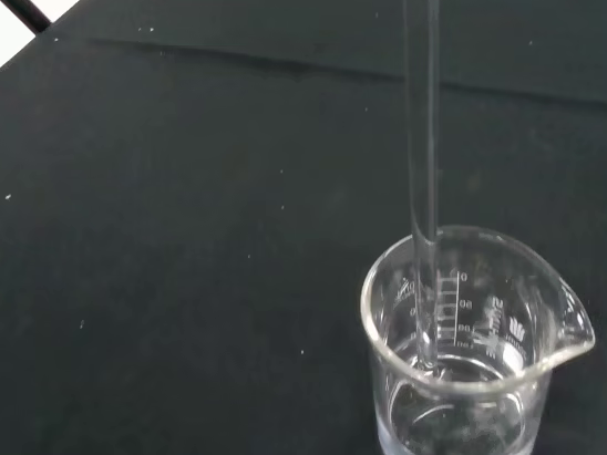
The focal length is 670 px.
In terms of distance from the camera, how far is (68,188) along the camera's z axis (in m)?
0.435

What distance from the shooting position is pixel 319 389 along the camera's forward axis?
31.7cm

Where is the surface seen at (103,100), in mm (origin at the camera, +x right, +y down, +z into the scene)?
(-145, -93, 498)

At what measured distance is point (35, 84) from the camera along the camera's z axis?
1.712ft

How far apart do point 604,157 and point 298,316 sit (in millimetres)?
205

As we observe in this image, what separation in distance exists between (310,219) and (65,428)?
6.56 inches

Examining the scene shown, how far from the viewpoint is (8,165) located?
0.459 m

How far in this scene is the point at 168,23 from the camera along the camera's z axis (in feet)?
1.838

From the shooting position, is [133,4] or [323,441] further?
[133,4]

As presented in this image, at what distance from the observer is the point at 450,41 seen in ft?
1.629

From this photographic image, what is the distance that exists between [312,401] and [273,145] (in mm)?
186

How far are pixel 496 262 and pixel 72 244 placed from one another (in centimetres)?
25.6

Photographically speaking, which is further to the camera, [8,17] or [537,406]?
[8,17]

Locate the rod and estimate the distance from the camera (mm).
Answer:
[421,155], 416 mm

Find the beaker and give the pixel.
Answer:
[462, 366]

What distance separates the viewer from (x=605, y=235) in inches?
14.07

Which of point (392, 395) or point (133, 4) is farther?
point (133, 4)

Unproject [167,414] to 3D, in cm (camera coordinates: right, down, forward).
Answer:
(-6.3, 8.7, 31.9)

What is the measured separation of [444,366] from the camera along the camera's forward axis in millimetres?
295
